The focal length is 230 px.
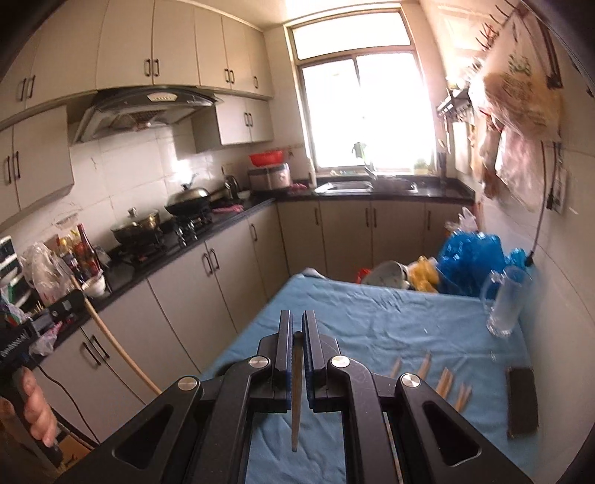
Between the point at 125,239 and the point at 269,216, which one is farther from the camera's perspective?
the point at 269,216

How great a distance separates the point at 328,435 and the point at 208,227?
1.240 m

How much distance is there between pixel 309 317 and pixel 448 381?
40.6cm

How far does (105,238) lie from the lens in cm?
105.7

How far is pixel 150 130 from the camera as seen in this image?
1.199 meters

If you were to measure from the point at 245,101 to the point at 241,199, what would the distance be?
894 mm

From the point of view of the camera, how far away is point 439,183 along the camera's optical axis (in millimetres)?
1485

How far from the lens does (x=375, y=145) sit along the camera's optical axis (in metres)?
1.788

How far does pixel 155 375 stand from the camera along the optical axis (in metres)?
0.890

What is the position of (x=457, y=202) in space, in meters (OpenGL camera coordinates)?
(1.035, 0.342, -1.134)

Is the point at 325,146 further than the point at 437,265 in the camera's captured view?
Yes

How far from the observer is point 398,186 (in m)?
1.431

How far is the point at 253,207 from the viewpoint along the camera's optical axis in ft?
4.978

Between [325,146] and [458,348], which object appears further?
[325,146]

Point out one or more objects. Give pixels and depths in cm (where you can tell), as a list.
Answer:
- stove (178,223): 130.1 cm
- blue cloth (353,316): 54.2 cm
- clear glass mug (507,301)
- dark rectangular block (522,402)

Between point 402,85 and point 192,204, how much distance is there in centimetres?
195.2

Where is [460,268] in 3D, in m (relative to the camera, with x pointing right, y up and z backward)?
(0.602, -0.042, -0.662)

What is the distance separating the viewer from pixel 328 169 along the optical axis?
2096mm
